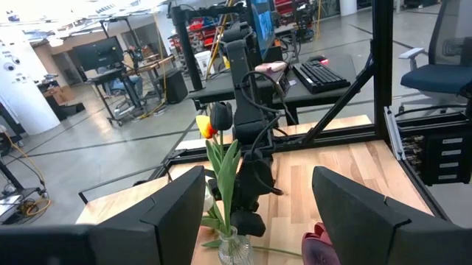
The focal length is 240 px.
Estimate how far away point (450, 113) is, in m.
0.707
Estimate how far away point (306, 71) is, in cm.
127.1
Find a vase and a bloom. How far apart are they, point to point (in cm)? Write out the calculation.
Vase: at (234, 250), depth ≈ 40.6 cm
Bloom: at (209, 132), depth ≈ 42.4 cm
Gap in the image plane ≈ 20.8 cm
Depth gap = 42.4 - 40.6 = 1.8 cm
Total distance = sqrt(gap in the image plane^2 + depth gap^2) = sqrt(20.8^2 + 1.8^2) = 20.9 cm
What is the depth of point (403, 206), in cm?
6.8
